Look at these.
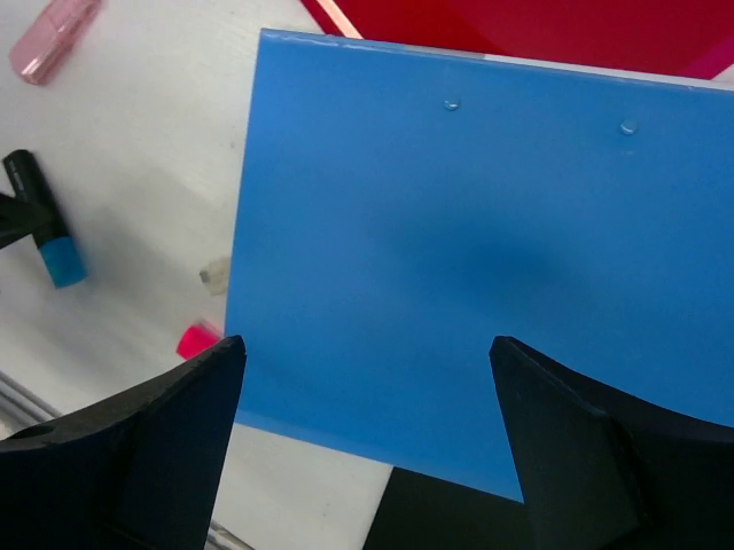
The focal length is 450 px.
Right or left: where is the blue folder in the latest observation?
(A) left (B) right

(B) right

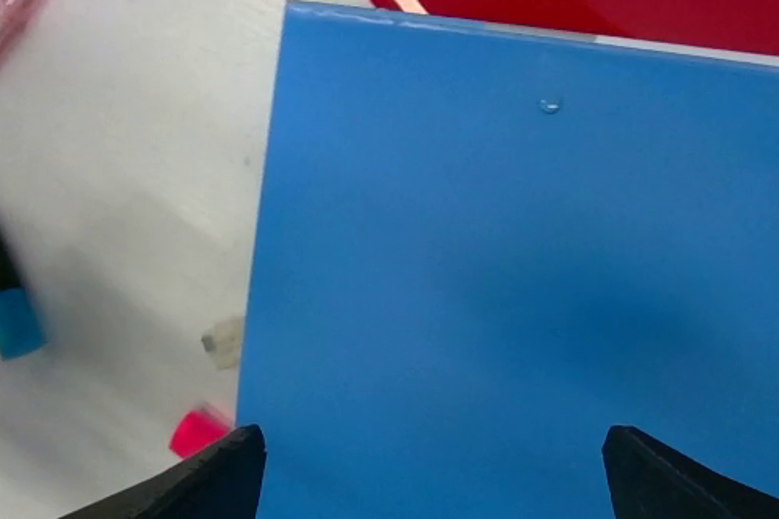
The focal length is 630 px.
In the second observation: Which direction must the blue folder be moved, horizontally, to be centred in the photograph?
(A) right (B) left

(B) left

